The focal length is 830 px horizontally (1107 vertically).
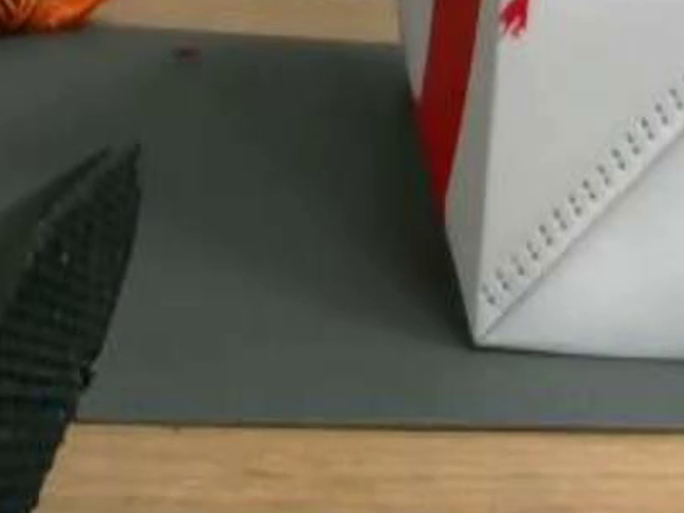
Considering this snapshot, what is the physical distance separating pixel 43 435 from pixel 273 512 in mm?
79

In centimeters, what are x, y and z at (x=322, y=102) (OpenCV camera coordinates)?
(-1.0, -6.1, 42.5)

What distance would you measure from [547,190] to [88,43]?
37.5cm

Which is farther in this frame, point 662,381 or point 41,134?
point 41,134

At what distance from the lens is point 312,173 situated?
0.334 meters

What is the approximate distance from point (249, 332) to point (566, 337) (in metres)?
0.085

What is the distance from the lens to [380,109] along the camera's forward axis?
417 millimetres

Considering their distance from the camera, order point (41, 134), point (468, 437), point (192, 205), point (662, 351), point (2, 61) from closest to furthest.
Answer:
1. point (468, 437)
2. point (662, 351)
3. point (192, 205)
4. point (41, 134)
5. point (2, 61)

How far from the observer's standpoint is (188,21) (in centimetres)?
59.7

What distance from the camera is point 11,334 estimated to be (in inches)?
3.45

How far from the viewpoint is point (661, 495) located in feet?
0.585

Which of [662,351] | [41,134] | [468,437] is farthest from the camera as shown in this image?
[41,134]

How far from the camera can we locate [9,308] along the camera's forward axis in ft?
0.286

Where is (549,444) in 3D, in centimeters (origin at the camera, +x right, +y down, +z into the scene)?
(4.8, 3.2, 19.1)

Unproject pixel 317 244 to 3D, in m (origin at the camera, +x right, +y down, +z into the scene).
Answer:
(-0.008, -0.004, 0.277)

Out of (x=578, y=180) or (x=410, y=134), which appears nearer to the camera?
(x=578, y=180)

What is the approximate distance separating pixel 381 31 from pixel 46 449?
0.527 metres

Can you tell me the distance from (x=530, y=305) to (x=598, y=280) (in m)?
0.019

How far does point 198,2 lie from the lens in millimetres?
669

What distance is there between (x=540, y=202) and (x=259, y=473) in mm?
89

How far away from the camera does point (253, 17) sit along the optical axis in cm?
62.6

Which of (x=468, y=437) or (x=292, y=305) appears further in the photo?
(x=292, y=305)

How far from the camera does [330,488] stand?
17.5 centimetres
